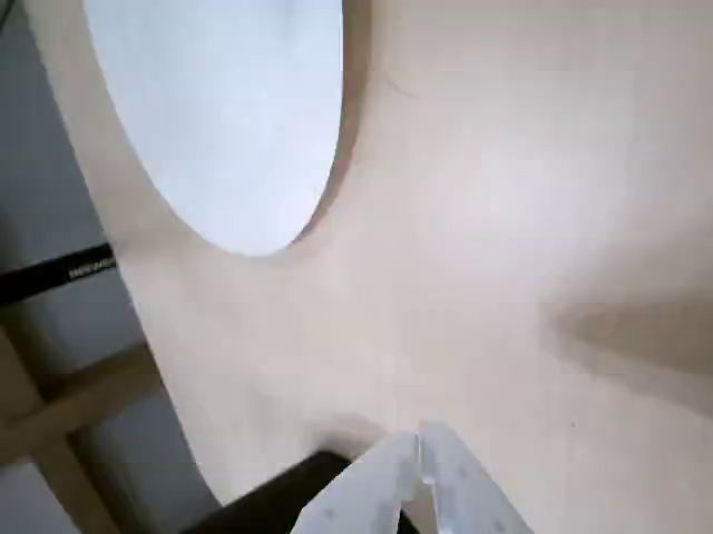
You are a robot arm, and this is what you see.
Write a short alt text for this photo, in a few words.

White rounded object near gripper tips on pale tabletop

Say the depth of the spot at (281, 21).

13.4 centimeters.

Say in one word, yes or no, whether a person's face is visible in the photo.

No

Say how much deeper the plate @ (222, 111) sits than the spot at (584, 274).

6.2 centimeters.

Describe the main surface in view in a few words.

Pale, light wood-coloured tabletop

